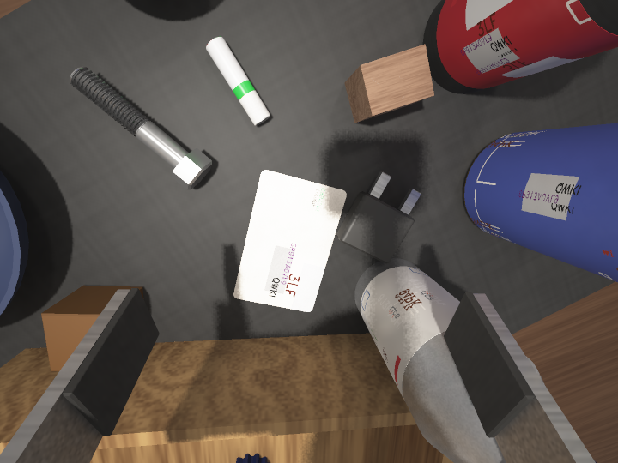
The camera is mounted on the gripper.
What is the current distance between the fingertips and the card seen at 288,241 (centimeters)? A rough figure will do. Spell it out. nine centimetres
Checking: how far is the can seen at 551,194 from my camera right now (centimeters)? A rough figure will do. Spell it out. twelve centimetres
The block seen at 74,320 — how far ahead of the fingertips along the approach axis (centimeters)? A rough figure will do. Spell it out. three centimetres
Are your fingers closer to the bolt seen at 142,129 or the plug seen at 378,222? the plug
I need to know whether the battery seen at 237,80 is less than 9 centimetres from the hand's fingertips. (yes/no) no
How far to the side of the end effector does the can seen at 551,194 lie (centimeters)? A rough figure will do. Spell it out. right eleven centimetres
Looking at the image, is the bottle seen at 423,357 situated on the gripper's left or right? right
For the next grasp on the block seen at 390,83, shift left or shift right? right
